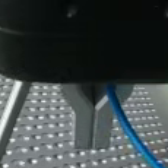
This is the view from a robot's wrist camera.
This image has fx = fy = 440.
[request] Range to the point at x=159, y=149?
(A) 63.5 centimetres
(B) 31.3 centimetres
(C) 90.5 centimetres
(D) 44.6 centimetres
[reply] D
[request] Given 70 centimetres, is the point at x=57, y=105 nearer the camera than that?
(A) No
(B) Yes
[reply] B
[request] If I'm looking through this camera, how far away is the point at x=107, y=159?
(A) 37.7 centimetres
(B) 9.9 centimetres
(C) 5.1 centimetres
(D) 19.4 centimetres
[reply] A
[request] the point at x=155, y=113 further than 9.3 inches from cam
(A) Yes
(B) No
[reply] A
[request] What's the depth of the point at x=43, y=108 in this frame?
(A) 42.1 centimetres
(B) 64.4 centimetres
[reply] A
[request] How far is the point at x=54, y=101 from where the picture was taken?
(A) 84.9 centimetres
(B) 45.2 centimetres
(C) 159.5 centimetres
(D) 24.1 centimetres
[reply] B
